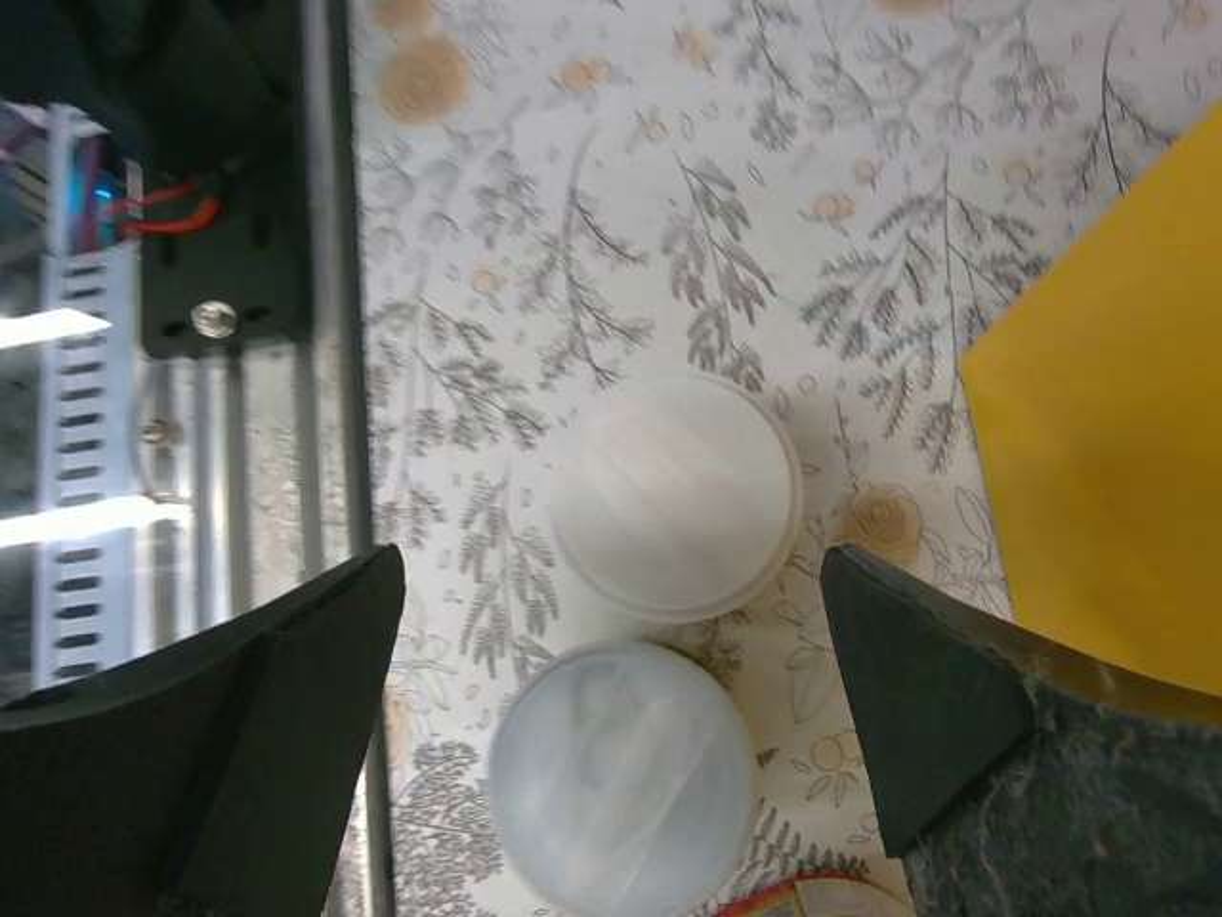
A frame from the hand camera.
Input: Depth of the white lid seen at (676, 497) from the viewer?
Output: approximately 18.9 centimeters
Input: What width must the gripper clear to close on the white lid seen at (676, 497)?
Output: approximately 6.4 centimeters
